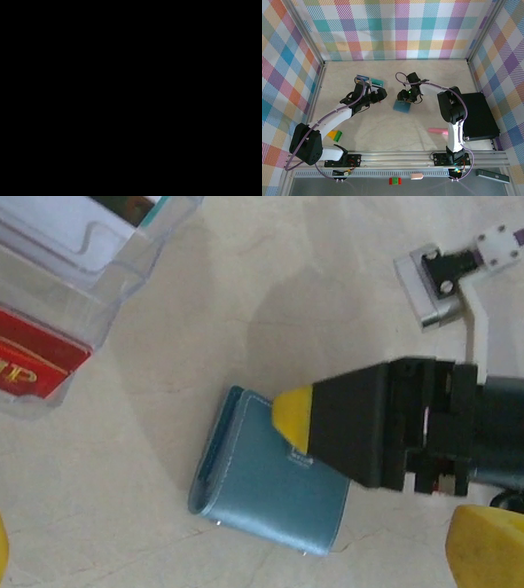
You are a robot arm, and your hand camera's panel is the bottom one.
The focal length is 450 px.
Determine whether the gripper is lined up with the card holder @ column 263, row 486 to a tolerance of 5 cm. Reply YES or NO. NO
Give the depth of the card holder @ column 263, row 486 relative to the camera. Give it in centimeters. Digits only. 25.3
